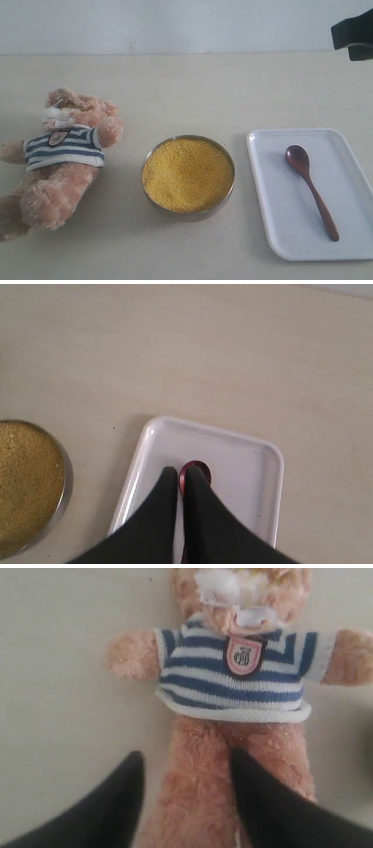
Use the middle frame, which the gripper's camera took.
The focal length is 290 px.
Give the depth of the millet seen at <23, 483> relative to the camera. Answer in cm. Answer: 33.6 centimeters or so.
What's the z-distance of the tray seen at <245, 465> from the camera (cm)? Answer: Looks like 39.9 centimeters.
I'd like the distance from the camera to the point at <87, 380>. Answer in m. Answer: Roughly 0.453 meters.
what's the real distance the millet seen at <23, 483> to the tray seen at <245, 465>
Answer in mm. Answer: roughly 277 millimeters
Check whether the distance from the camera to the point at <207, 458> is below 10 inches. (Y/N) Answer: N.
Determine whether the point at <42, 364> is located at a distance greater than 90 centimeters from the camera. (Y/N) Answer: N.
